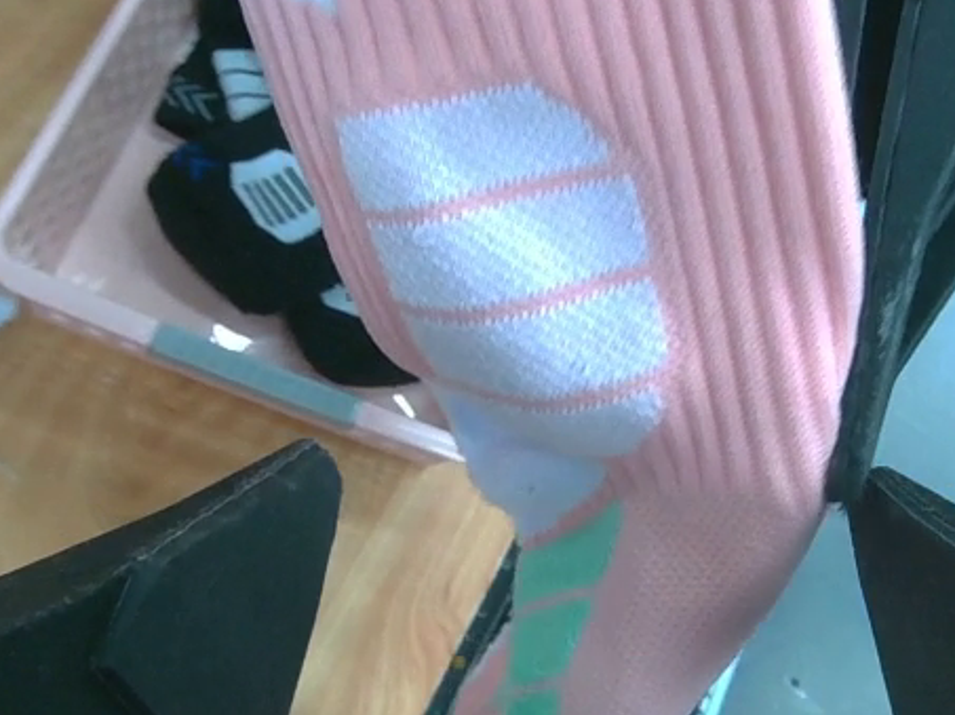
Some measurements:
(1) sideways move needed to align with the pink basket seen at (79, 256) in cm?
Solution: 22.9 centimetres left.
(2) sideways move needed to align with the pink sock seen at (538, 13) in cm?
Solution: 0.5 centimetres left.
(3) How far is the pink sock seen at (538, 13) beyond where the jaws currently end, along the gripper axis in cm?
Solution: ~1.1 centimetres.
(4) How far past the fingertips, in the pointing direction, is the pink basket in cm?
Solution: ~20.7 centimetres.
